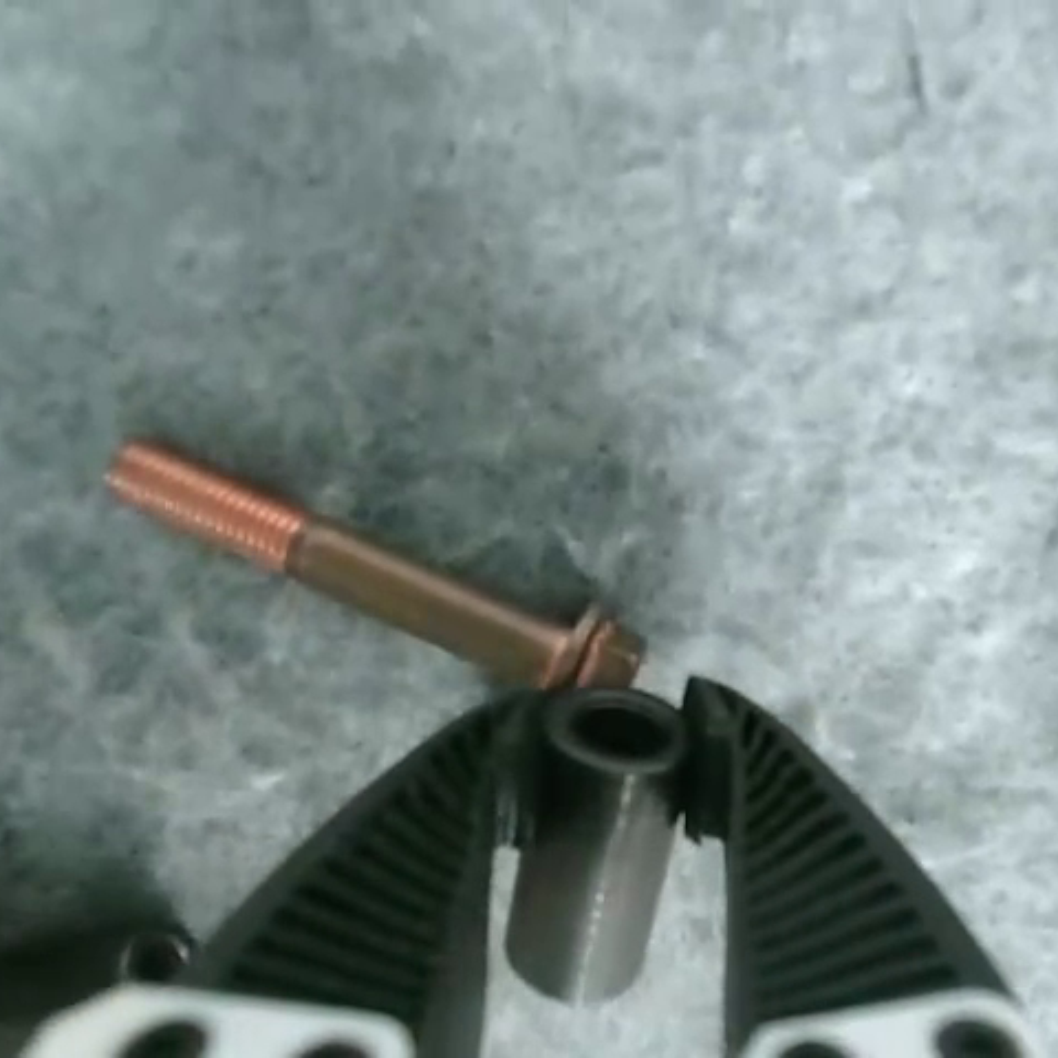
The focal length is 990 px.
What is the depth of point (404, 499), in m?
0.133
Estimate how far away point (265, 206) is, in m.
0.129
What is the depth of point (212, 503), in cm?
13.0
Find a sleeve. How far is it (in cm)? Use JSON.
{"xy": [587, 862], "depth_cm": 11.2}
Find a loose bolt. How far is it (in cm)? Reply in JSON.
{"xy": [353, 560], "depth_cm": 13.0}
